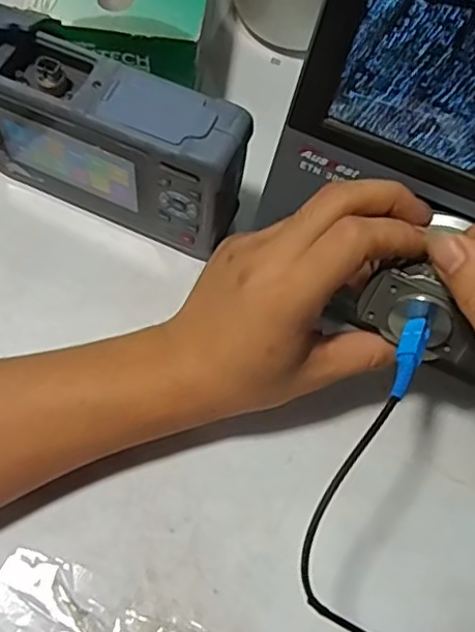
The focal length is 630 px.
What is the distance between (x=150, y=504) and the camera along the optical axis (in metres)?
0.354

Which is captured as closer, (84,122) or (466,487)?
(84,122)

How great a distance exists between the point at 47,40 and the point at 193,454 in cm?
25.2

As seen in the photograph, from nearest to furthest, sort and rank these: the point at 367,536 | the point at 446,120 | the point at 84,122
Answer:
the point at 446,120
the point at 84,122
the point at 367,536

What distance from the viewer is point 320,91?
0.969ft

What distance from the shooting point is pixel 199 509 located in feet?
1.168

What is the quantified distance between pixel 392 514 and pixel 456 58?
240 mm

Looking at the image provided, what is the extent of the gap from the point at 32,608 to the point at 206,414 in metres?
0.132

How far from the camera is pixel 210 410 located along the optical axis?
32.5 cm

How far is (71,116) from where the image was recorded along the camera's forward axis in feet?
1.076

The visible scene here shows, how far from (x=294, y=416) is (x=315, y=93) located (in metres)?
0.185

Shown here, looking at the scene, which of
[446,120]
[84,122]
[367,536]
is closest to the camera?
[446,120]

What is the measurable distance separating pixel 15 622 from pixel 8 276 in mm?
200

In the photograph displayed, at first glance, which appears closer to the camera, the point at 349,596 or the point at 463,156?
the point at 463,156

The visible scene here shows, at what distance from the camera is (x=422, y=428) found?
1.269ft

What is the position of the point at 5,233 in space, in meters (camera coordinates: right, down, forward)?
(-0.155, -0.055, 0.406)

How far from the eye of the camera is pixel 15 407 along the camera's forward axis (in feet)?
0.994

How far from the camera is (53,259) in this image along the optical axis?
40.7 cm

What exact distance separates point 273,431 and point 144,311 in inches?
4.30

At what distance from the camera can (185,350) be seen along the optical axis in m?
0.322

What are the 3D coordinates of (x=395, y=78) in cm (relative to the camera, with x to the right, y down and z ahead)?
(7.0, -10.6, 28.1)

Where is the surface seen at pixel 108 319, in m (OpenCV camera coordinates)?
(-0.083, 0.002, 0.399)
